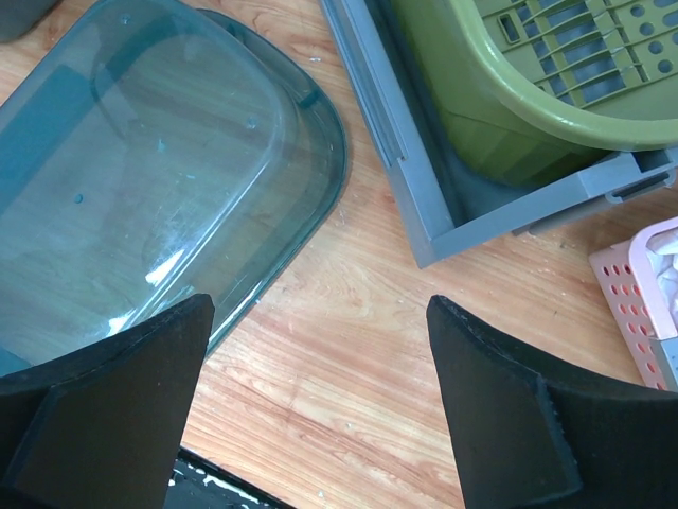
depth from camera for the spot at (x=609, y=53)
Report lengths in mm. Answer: 305 mm.
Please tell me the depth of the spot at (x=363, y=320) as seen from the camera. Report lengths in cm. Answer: 33.9 cm.
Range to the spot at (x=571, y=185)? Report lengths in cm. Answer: 17.4 cm.
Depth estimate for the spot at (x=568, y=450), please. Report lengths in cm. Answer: 6.1 cm.
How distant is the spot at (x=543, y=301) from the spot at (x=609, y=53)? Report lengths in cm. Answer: 19.3 cm.
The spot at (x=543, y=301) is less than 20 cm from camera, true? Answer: No.
